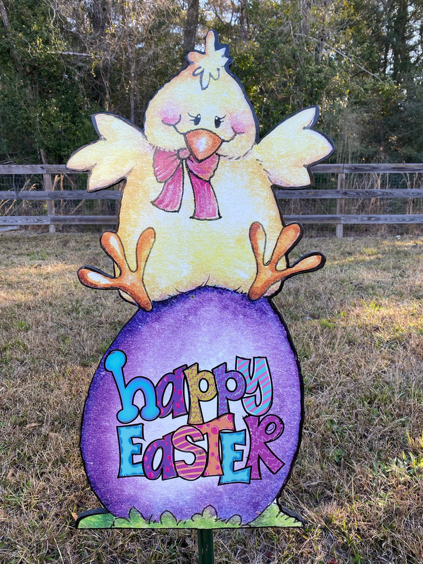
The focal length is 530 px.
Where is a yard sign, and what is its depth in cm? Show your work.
Pixel: (198, 309)
Endpoints: (187, 524), (212, 31)
Span in the image = sqrt((212 - 187)^2 + (524 - 31)^2) = 494 px
Physical span: about 94.0 cm
Distance = focal length * physical span / span in the image = 530 * 94.0 / 494 = 100.9 cm
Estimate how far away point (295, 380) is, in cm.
103.2
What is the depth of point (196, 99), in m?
0.99
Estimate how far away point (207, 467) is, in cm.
101.9
